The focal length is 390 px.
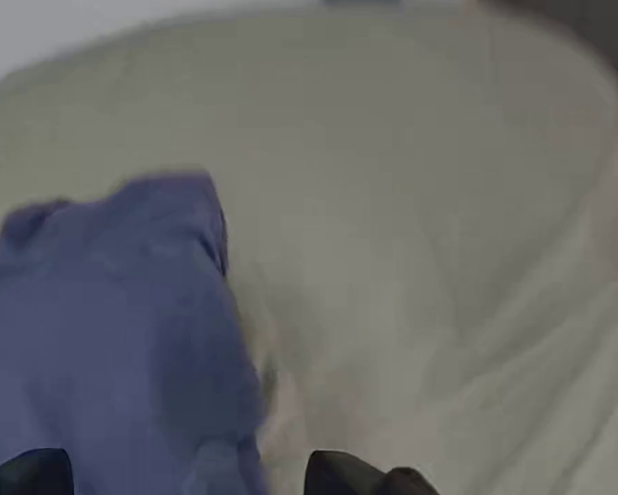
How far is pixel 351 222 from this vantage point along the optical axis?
0.33 meters

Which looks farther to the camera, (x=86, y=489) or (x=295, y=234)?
(x=295, y=234)

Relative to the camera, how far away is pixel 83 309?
9.57 inches

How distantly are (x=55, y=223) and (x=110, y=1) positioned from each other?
24.67 inches

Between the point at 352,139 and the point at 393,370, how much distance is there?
0.24 metres

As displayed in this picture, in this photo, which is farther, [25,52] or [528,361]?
[25,52]

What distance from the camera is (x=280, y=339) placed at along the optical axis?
26.0cm

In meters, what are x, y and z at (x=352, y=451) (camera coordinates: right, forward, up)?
(0.032, 0.217, -0.119)

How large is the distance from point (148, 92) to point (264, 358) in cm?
41.9

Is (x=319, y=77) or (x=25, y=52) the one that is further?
(x=25, y=52)

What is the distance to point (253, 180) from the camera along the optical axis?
0.36 metres

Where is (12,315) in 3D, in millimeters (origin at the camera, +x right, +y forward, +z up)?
(-223, 235, -50)

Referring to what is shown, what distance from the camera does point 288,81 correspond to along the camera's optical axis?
492mm

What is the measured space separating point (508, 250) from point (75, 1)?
2.803 feet

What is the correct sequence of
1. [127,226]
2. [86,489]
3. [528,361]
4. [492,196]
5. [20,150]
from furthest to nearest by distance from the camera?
[20,150] → [492,196] → [127,226] → [528,361] → [86,489]

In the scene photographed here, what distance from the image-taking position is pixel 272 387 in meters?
0.24

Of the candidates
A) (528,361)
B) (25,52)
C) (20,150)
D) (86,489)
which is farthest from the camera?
(25,52)

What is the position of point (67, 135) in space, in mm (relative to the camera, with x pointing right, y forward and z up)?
(-302, 430, 155)

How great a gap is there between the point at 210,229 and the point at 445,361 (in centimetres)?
19.1

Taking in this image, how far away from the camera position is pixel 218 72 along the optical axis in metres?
0.52

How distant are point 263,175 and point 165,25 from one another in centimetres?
59.1

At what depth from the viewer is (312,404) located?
0.23 metres

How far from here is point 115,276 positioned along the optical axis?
26.0 centimetres
